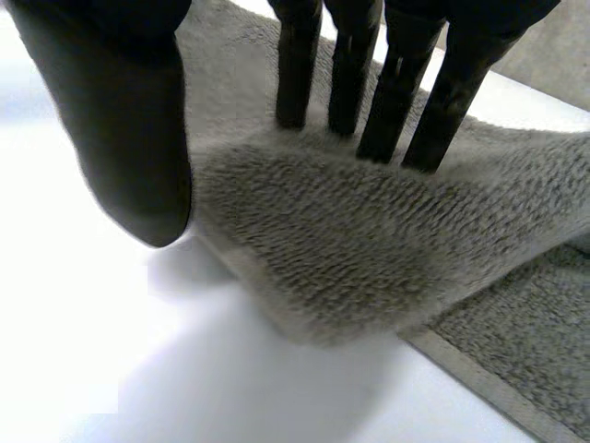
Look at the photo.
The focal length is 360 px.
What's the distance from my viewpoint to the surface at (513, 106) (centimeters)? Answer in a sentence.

The surface at (513, 106) lies at roughly 49.6 centimeters from the camera.

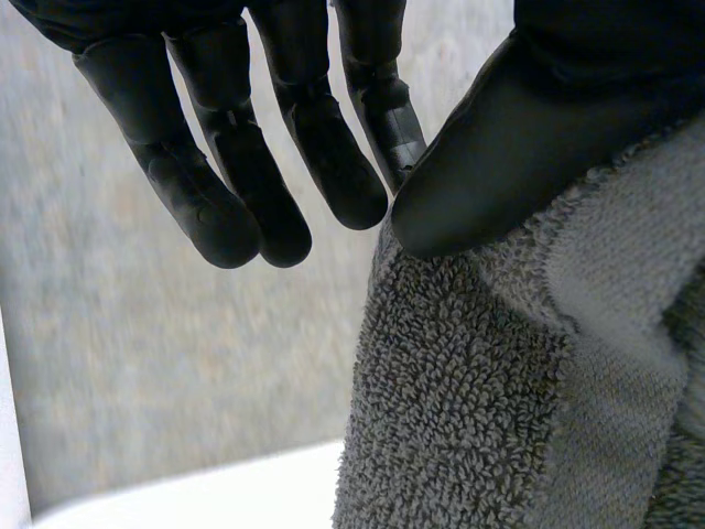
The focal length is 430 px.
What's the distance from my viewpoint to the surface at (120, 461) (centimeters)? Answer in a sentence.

The surface at (120, 461) lies at roughly 62.4 centimeters from the camera.

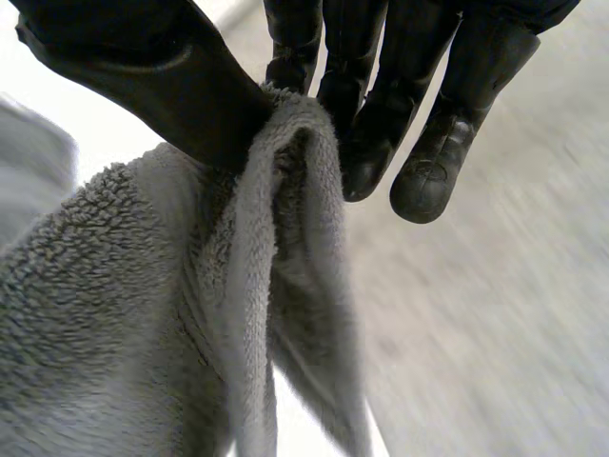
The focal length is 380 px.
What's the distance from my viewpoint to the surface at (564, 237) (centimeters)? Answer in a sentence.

The surface at (564, 237) lies at roughly 50.1 centimeters from the camera.

